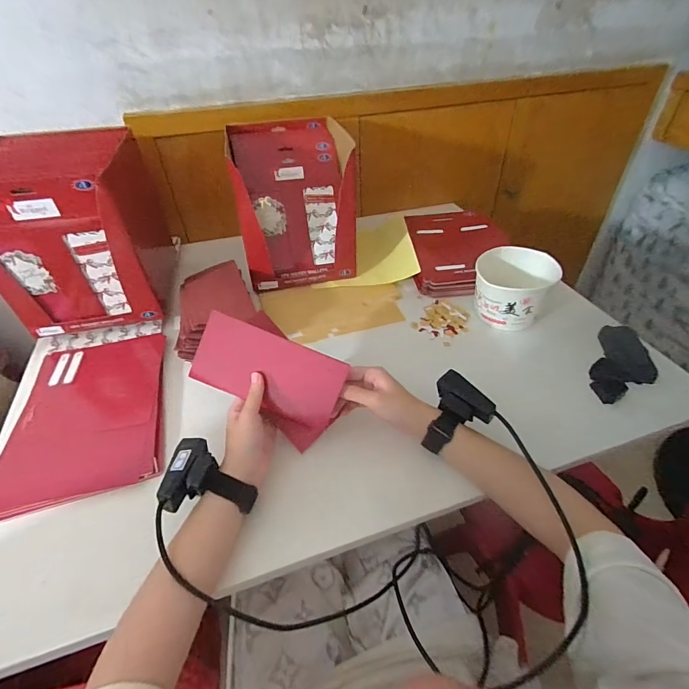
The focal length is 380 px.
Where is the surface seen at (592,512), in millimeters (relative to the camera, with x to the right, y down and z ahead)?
(251, 170, 388)

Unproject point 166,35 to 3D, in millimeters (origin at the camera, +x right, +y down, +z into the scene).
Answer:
(-317, -554, 683)

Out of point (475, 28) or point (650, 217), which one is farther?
point (650, 217)

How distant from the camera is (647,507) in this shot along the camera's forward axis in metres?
0.995

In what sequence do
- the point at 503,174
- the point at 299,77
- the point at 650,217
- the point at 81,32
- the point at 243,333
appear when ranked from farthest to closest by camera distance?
the point at 650,217 > the point at 503,174 > the point at 299,77 > the point at 81,32 > the point at 243,333

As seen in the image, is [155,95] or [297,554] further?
[155,95]

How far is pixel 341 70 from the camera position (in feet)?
2.568

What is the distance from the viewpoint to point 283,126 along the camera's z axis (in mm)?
763

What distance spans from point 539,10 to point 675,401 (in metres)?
0.868

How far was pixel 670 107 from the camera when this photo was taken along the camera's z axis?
1046mm

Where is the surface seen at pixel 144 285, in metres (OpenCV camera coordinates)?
(-0.316, -0.094, 0.611)

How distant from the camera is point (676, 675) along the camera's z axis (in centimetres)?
24.6

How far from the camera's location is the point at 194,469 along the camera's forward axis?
392mm

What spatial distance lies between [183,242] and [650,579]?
93.9cm

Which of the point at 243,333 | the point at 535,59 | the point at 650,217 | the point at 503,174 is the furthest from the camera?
the point at 650,217

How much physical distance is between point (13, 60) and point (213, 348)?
681 mm

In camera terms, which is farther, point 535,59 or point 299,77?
point 535,59

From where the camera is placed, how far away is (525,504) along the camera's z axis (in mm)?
391

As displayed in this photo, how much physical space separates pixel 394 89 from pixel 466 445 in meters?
0.809

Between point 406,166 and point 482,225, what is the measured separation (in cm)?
27.2

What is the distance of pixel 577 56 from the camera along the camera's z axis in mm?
906

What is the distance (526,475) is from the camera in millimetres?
391

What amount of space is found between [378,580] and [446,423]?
0.240 m
